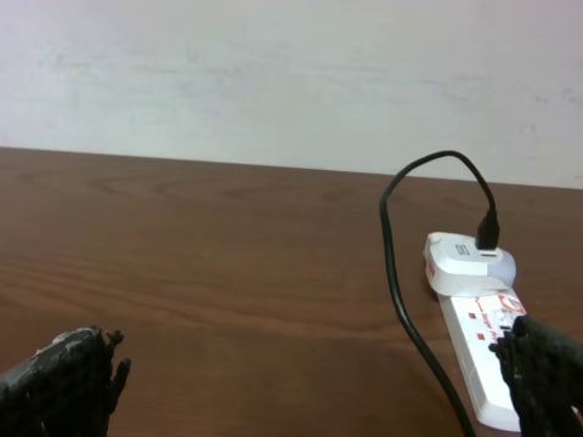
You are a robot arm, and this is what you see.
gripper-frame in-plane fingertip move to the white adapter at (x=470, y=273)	13.8 centimetres to the right, 10.4 centimetres down.
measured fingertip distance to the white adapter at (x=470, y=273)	26.5 centimetres.
